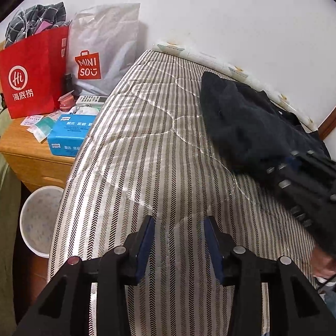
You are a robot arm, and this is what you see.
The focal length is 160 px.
- Does the striped mattress at (x=140, y=160) appear closer to the camera than the surface at (x=157, y=258) in this picture?
= no
- Looking at this photo, is the surface at (x=245, y=173) or the surface at (x=130, y=220) farther from where the picture was taken?
= surface at (x=245, y=173)
- In three-dimensional space, how far apart are the surface at (x=245, y=173) and the striped mattress at (x=140, y=160), in centimetres? Roughly is fine. Digits only.
= 13
- Of the surface at (x=74, y=212) and the surface at (x=144, y=46), which has the smaller depth?
= surface at (x=74, y=212)
- At what distance from the camera does the surface at (x=299, y=108) appear, in centimetres? Roughly is fine. Digits only.
= 53
- How far off is the surface at (x=299, y=108) from the surface at (x=144, y=46), in centimetres? Roughly is fine. Digits only.
= 72
